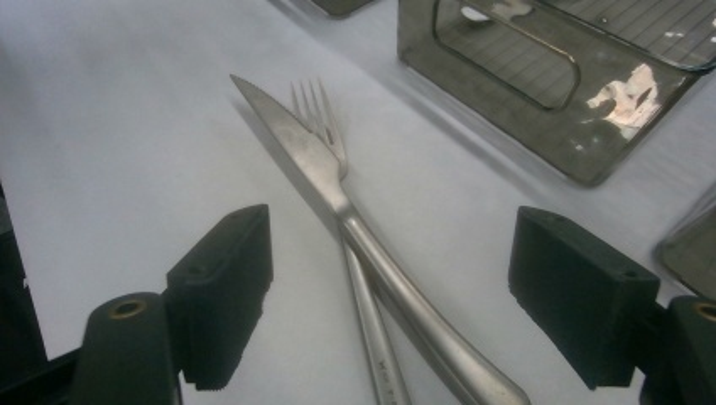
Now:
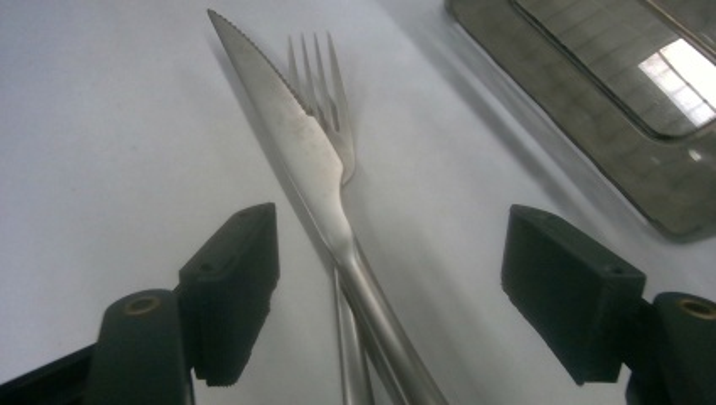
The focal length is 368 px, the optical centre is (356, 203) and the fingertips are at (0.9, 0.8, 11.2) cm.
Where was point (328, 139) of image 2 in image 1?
[326, 147]
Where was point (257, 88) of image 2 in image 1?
[270, 119]
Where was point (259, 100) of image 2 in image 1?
[272, 126]
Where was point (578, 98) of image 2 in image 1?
[504, 103]
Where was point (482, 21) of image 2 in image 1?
[426, 63]
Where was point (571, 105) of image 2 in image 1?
[496, 105]
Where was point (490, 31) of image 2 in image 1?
[434, 68]
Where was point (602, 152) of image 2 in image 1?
[525, 135]
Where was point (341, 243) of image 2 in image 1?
[344, 211]
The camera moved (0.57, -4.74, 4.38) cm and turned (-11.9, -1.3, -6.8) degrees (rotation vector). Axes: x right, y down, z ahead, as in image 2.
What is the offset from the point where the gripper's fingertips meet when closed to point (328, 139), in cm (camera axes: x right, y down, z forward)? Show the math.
Match in image 1: (326, 147)
Lens distortion: small
Corrected for the turn = (326, 147) rotated by (11.9, 1.3, 6.8) degrees = (345, 62)
Disparity in y = 62 - 139 = -77 px
Pixels from centre = 62 - 203 = -141 px
Depth = (focal length * move down - pixels from centre * move ahead) / disparity = (368 * (-4.74) - (-141) * 4.38) / (-77) = (-1744.32 - (-617.58)) / (-77) = -1126.74 / (-77) = 14.6 cm
Right of the camera = (x - centre x) * depth / focal length = (328 - 356) * 14.6 / 368 = -1.1 cm
Down from the camera = (y - centre y) * depth / focal length = (139 - 203) * 14.6 / 368 = -2.5 cm
Offset = (right, down, depth) - fingertips = (-1.1, -2.5, 14.6) - (0.9, 0.8, 11.2) = (-2.0, -3.3, 3.4) cm
Between the fingers? no
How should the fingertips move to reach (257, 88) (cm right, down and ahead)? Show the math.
Match in image 1: (270, 119)
Lens distortion: small
Corrected for the turn = (270, 119) rotated by (11.9, 1.3, 6.8) degrees = (289, 24)
Disparity in y = 24 - 88 = -64 px
Pixels from centre = 24 - 203 = -179 px
Depth = (focal length * move down - pixels from centre * move ahead) / disparity = (368 * (-4.74) - (-179) * 4.38) / (-64) = (-1744.32 - (-784.02)) / (-64) = -960.3 / (-64) = 15.0 cm
Right of the camera = (x - centre x) * depth / focal length = (257 - 356) * 15.0 / 368 = -4.0 cm
Down from the camera = (y - centre y) * depth / focal length = (88 - 203) * 15.0 / 368 = -4.7 cm
Offset = (right, down, depth) - fingertips = (-4.0, -4.7, 15.0) - (0.9, 0.8, 11.2) = (-4.9, -5.5, 3.8) cm
Between the fingers? no
